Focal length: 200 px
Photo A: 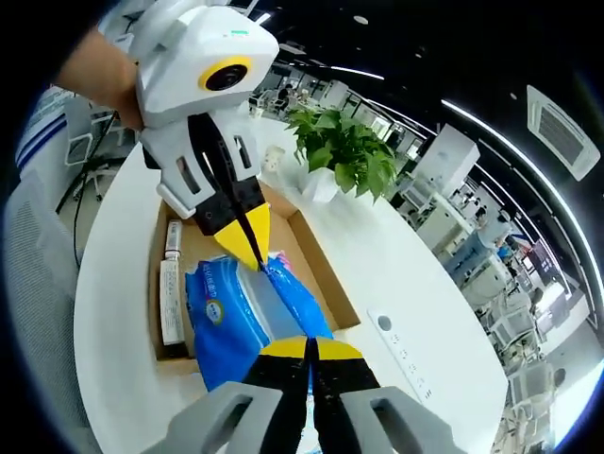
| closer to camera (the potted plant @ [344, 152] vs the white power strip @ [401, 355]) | the white power strip |
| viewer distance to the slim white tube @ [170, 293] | 19.6 cm |
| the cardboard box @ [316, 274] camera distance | 39.9 cm |
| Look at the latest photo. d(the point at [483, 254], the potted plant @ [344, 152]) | 243.6 cm |
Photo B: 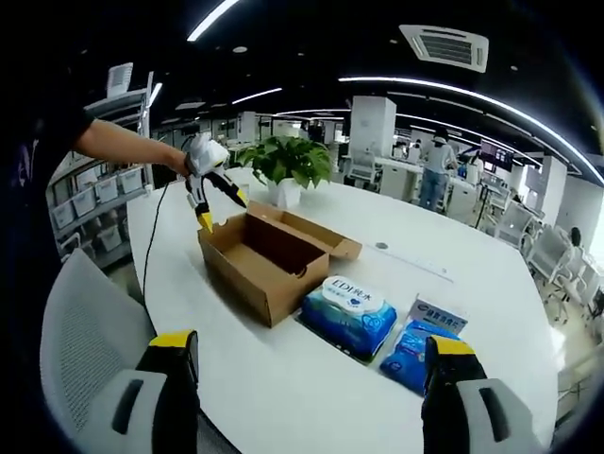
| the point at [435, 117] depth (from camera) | 423.6 cm |
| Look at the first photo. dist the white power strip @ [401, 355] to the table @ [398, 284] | 22.3 cm |
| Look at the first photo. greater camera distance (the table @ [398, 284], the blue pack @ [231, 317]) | the table |
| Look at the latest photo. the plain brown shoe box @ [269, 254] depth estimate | 50.7 cm |
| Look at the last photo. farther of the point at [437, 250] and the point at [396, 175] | the point at [396, 175] |
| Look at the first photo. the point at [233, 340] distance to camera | 11.6 cm |
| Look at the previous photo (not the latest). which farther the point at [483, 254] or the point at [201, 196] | the point at [483, 254] |
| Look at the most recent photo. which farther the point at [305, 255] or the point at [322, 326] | the point at [305, 255] |
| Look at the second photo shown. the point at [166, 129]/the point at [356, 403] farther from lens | the point at [166, 129] |
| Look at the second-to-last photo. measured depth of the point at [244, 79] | 8.1 cm |
